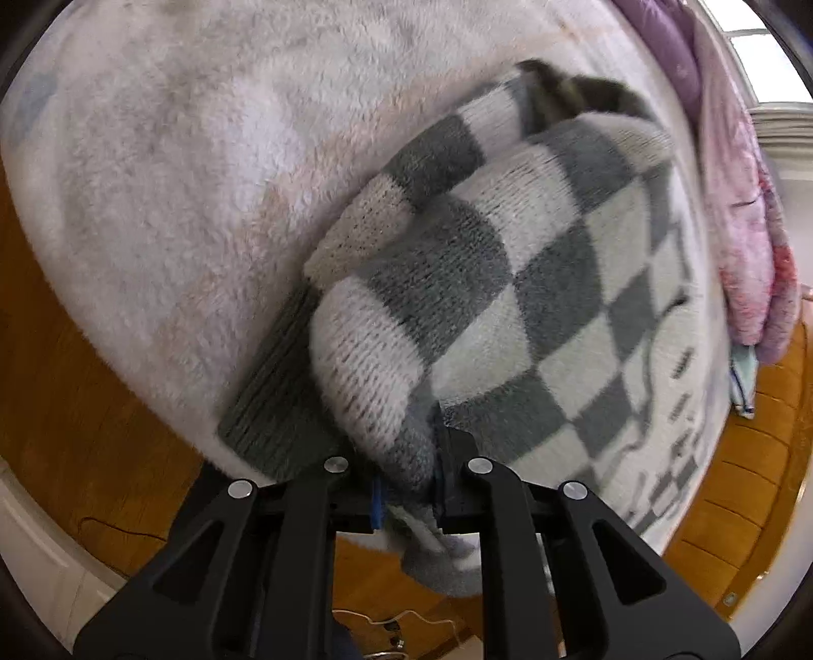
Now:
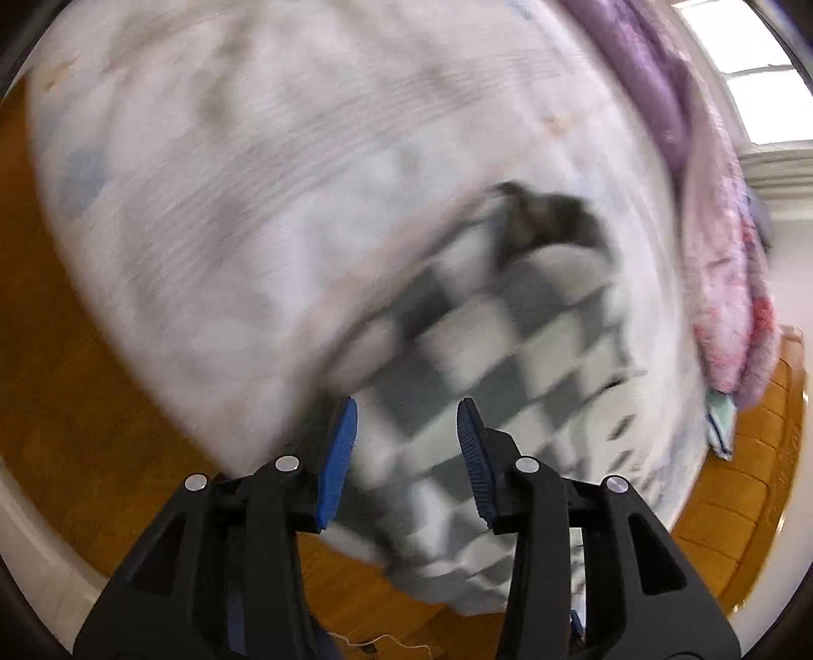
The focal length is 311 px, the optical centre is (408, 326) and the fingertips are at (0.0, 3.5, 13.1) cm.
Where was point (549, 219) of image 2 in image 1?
[581, 102]
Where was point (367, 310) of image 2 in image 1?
[362, 177]
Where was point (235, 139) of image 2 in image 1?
[198, 18]
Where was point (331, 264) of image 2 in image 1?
[311, 127]
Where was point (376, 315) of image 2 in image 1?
[377, 174]
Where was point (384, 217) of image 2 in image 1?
[380, 78]
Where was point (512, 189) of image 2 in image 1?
[534, 66]
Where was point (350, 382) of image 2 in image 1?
[341, 266]
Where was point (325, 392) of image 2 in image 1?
[305, 285]
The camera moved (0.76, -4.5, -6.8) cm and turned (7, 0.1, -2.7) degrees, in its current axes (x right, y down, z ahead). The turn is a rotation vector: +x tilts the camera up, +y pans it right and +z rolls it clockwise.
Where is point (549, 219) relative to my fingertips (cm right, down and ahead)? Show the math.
Same point in image 1: (581, 102)
Lens distortion: too large to triangulate
Estimated depth ~ 24.8 cm
Right of the camera ~ 12.7 cm
Down from the camera ~ -9.7 cm
From the fingertips = (right, down, depth) - fingertips = (12.7, -9.7, 24.8) - (0.0, 3.5, 13.1) = (12.7, -13.2, 11.7) cm
If I closed now, would that point be between the fingertips? no
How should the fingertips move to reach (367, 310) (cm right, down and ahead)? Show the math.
Same point in image 1: (362, 177)
Lens distortion: too large to triangulate
Estimated depth ~ 20.8 cm
Right of the camera = (x - centre x) * depth / focal length = (367 - 408) * 20.8 / 311 = -2.7 cm
Down from the camera = (y - centre y) * depth / focal length = (310 - 326) * 20.8 / 311 = -1.1 cm
From the fingertips = (right, down, depth) - fingertips = (-2.7, -1.1, 20.8) - (0.0, 3.5, 13.1) = (-2.7, -4.6, 7.7) cm
If I closed now, would that point be between the fingertips? no
